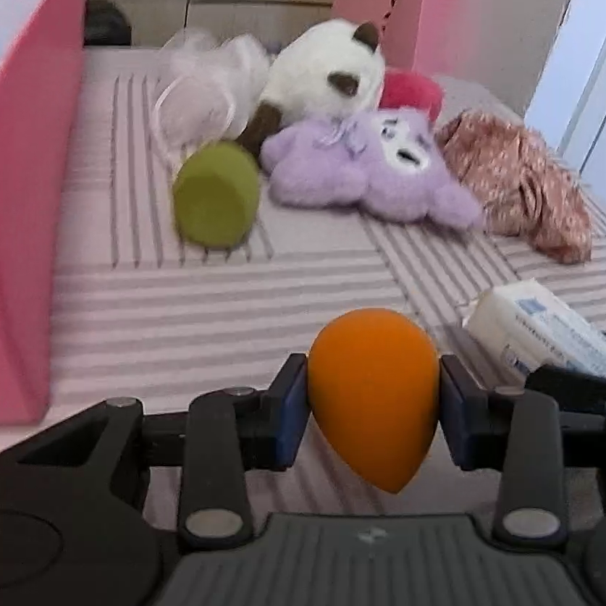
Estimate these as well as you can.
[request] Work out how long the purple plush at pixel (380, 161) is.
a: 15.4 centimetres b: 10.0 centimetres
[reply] b
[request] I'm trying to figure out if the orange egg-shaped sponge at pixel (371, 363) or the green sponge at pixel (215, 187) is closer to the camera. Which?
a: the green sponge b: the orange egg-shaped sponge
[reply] b
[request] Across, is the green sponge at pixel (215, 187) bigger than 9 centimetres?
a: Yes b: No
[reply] b
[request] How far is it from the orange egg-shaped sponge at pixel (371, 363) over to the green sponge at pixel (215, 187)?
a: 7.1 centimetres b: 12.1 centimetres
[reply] b
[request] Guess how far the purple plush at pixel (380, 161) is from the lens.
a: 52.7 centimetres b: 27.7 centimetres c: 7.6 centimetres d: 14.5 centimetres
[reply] b
